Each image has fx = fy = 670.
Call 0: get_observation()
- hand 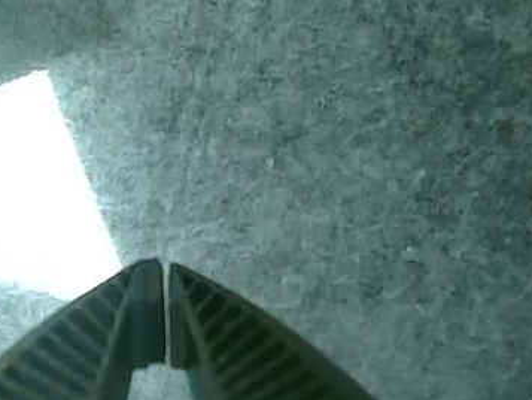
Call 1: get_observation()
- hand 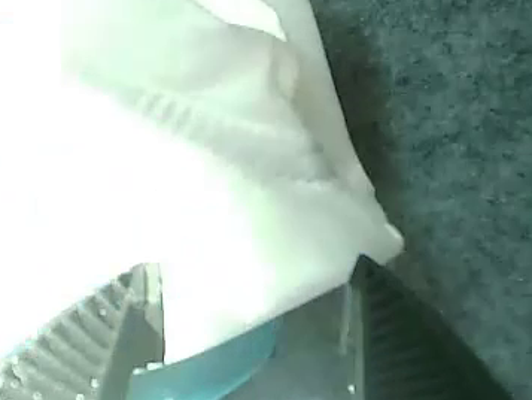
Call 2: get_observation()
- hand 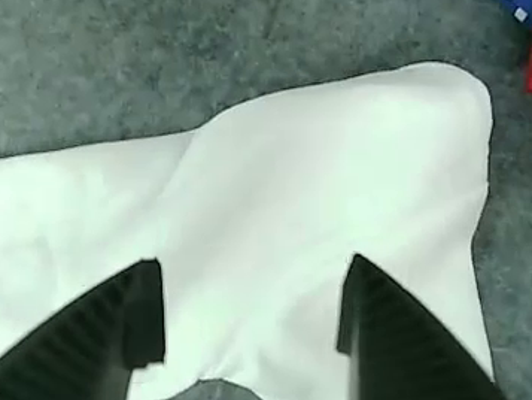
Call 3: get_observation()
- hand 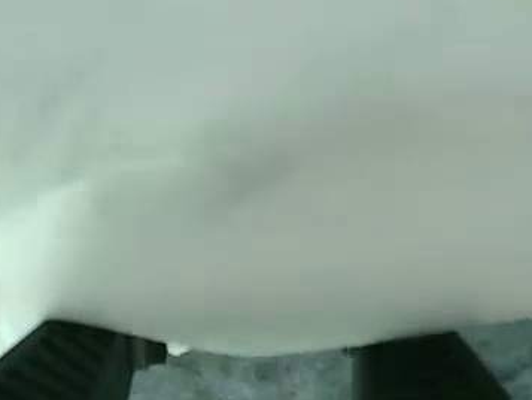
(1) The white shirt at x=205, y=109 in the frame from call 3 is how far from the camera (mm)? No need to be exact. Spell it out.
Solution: one hundred twenty-five millimetres
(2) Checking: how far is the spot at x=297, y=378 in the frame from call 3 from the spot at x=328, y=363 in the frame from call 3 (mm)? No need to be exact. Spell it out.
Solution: eight millimetres
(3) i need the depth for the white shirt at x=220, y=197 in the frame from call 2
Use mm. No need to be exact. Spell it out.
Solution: two hundred ninety millimetres
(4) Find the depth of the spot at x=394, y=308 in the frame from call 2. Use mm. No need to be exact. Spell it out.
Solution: one hundred twenty millimetres
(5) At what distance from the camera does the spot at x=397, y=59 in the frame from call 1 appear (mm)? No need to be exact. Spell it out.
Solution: one hundred eighty-seven millimetres
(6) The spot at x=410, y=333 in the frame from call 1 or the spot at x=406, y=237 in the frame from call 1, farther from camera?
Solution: the spot at x=406, y=237 in the frame from call 1
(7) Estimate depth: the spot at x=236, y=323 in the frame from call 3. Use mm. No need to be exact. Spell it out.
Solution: one hundred thirty-nine millimetres
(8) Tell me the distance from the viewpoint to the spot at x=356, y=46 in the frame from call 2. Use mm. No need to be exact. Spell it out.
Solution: three hundred seven millimetres
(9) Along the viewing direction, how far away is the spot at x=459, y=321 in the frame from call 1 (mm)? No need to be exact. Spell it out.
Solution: one hundred eighty-eight millimetres
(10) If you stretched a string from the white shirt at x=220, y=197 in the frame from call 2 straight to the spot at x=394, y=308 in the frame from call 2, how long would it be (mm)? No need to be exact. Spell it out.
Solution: one hundred seventy-six millimetres
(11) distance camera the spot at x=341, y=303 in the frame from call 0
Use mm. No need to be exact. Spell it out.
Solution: two hundred fifty-seven millimetres
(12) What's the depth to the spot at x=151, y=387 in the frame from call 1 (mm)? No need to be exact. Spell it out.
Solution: one hundred sixty-nine millimetres
